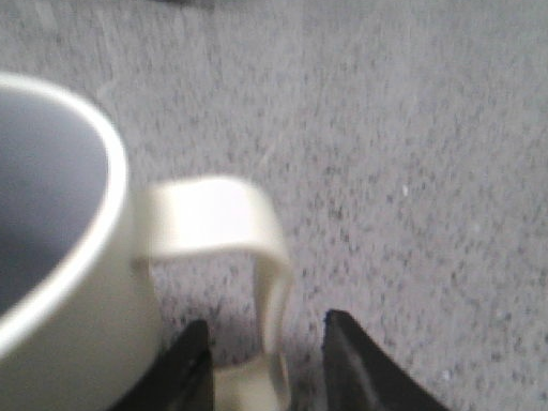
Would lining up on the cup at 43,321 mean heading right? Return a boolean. false
